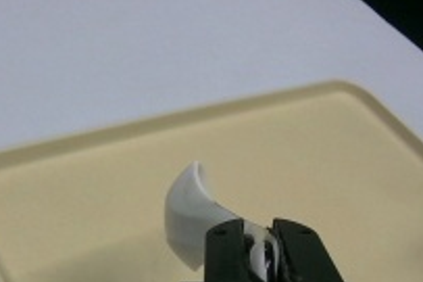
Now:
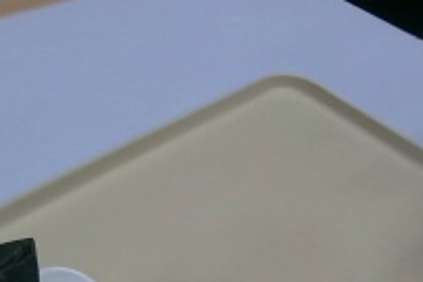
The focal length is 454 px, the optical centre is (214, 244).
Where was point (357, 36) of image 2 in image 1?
[408, 66]
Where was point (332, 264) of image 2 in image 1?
[366, 236]
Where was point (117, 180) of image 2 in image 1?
[205, 130]
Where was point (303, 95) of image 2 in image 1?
[359, 102]
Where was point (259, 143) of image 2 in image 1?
[319, 130]
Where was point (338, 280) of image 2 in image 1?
[369, 249]
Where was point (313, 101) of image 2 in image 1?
[367, 109]
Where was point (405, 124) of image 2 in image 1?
out of view
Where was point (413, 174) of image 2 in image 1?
out of view
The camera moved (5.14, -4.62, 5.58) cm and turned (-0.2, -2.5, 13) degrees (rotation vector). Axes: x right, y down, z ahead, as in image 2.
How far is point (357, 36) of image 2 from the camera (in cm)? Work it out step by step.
Same point in image 1: (408, 66)
Lens distortion: small
Corrected for the turn = (408, 66) rotated by (0.2, 2.5, -13) degrees = (386, 19)
Parallax in x = 386 - 357 = 29 px
Pixels from centre = 386 - 214 = 172 px
Depth = (focal length · move right - pixels from centre · move ahead) / parallax = (454 · 5.14 - 172 · 5.58) / 29 = (2333.56 - 959.76) / 29 = 1373.8 / 29 = 47.4 cm
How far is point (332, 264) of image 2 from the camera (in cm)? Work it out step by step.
Same point in image 1: (366, 236)
Lens distortion: small
Corrected for the turn = (366, 236) rotated by (0.2, 2.5, -13) degrees = (382, 198)
Parallax in y = 198 - 264 = -66 px
Pixels from centre = 198 - 244 = -46 px
Depth = (focal length · move down - pixels from centre · move ahead) / parallax = (454 · (-4.62) - (-46) · 5.58) / (-66) = (-2097.48 - (-256.68)) / (-66) = -1840.8 / (-66) = 27.9 cm
